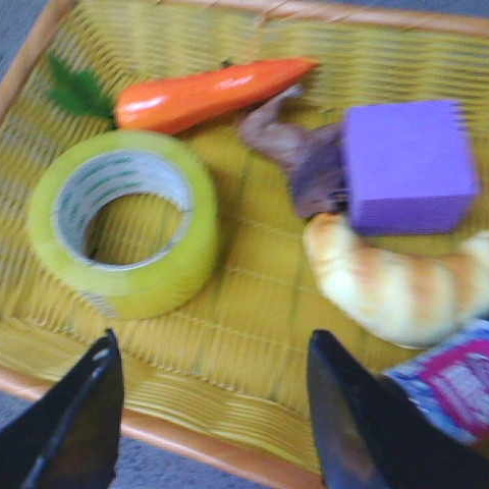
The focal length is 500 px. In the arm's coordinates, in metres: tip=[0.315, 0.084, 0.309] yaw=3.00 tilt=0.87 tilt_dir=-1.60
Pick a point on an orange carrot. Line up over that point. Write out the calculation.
Orange carrot: pixel (167, 106)
Spot straight below the gripper: (248, 434)
Gap right in the image ≈ -0.042 m
Gap up in the image ≈ 0.214 m
Image right, in the arm's axes = (cos(yaw), sin(yaw)) = (cos(3.00), sin(3.00)) = (-0.990, 0.141)
Image up, in the arm's axes = (-sin(yaw), cos(yaw)) = (-0.141, -0.990)
Move = gap right × image right + gap up × image up = -0.042 × (-0.990, 0.141) + 0.214 × (-0.141, -0.990) = (0.011, -0.218) m
New position = tip + move = (0.315, 0.084) + (0.011, -0.218) = (0.326, -0.134) m
Length of the move = √(0.011² + (-0.218)²) = 0.218 m
Lined up already (within 0.02 m)? 0.218 ≥ 0.02, so no
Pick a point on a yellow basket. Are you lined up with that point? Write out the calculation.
Yellow basket: pixel (215, 367)
Spot straight below the gripper: (248, 434)
Gap right in the image ≈ -0.020 m
Gap up in the image ≈ 0.045 m
Image right, in the arm's axes = (cos(yaw), sin(yaw)) = (cos(3.00), sin(3.00)) = (-0.990, 0.141)
Image up, in the arm's axes = (-sin(yaw), cos(yaw)) = (-0.141, -0.990)
Move = gap right × image right + gap up × image up = -0.020 × (-0.990, 0.141) + 0.045 × (-0.141, -0.990) = (0.013, -0.047) m
New position = tip + move = (0.315, 0.084) + (0.013, -0.047) = (0.328, 0.037) m
Length of the move = √(0.013² + (-0.047)²) = 0.049 m
Lined up (within 0.02 m)? 0.049 ≥ 0.02, so no
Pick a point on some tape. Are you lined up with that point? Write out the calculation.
Tape: pixel (113, 165)
Spot straight below the gripper: (248, 434)
Gap right in the image ≈ -0.076 m
Gap up in the image ≈ 0.166 m
Image right, in the arm's axes = (cos(yaw), sin(yaw)) = (cos(3.00), sin(3.00)) = (-0.990, 0.141)
Image up, in the arm's axes = (-sin(yaw), cos(yaw)) = (-0.141, -0.990)
Move = gap right × image right + gap up × image up = -0.076 × (-0.990, 0.141) + 0.166 × (-0.141, -0.990) = (0.052, -0.175) m
New position = tip + move = (0.315, 0.084) + (0.052, -0.175) = (0.367, -0.091) m
Length of the move = √(0.052² + (-0.175)²) = 0.183 m
Lined up (within 0.02 m)? 0.183 ≥ 0.02, so no
